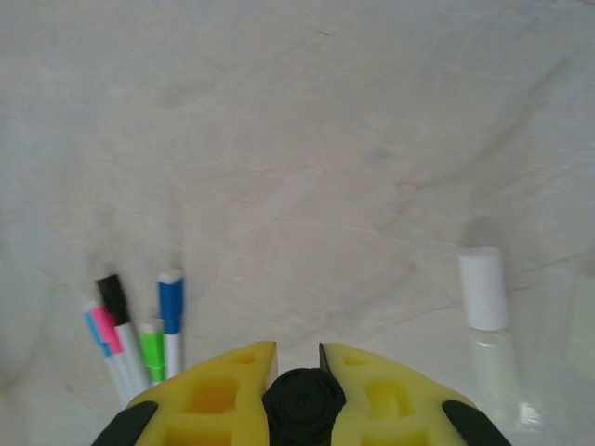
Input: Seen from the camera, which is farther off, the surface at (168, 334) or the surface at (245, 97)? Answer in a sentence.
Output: It's the surface at (168, 334).
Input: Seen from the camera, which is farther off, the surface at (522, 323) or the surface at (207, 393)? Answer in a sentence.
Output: It's the surface at (522, 323).
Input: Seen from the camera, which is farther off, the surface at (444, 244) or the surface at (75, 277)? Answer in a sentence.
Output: It's the surface at (75, 277).
